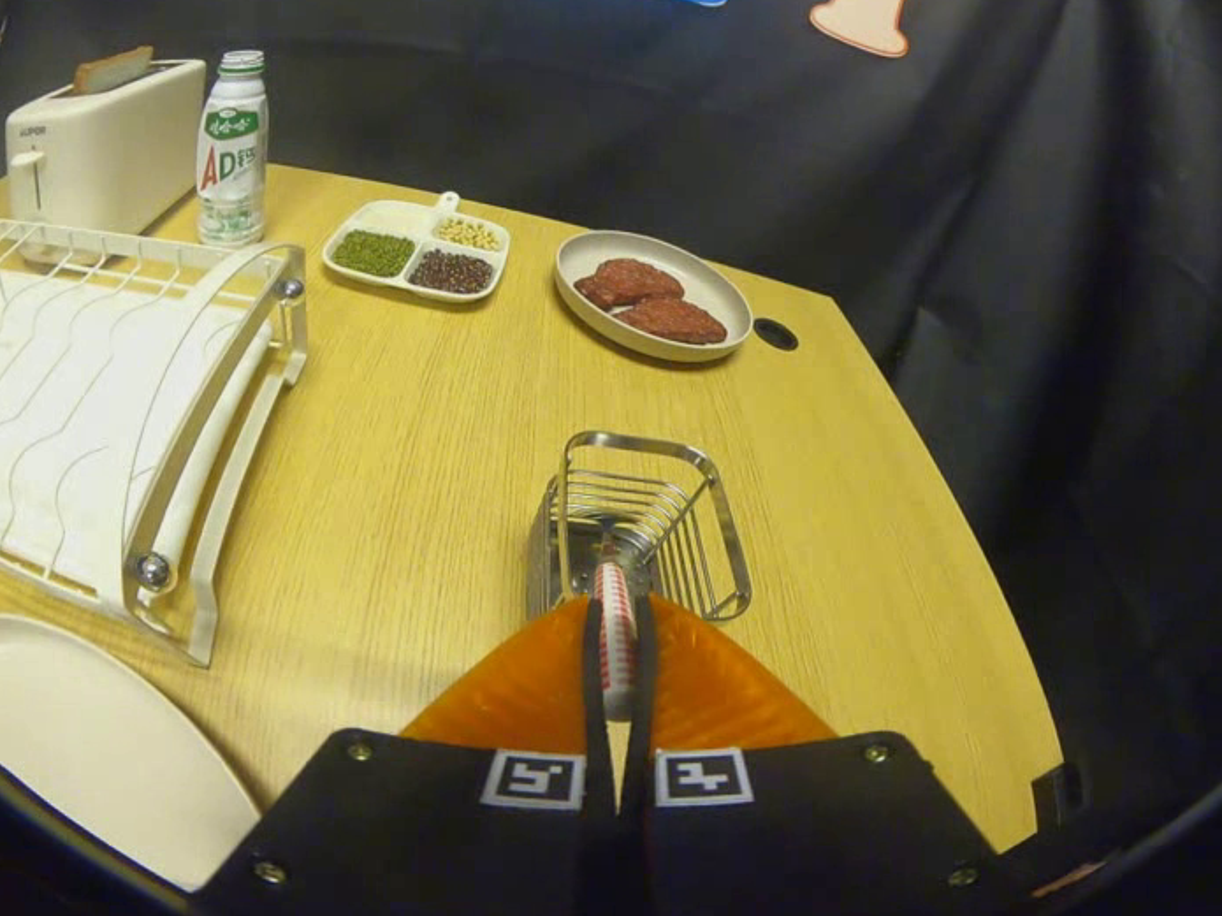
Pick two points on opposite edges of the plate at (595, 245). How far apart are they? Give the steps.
True size: about 19.4 cm
Edge pixels: (556, 261), (747, 333)
Apparent size = sqrt((747 - 556)^2 + (333 - 261)^2) = 204 px
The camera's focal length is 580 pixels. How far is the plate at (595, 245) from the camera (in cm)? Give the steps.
Distance from the camera = focal length * true size / apparent size = 580 * 19.4 / 204 = 55.2 cm
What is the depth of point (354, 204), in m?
0.51
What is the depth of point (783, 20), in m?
0.64
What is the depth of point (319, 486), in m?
0.26
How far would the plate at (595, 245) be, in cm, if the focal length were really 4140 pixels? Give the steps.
Distance from the camera = focal length * true size / apparent size = 4140 * 19.4 / 204 = 393.7 cm
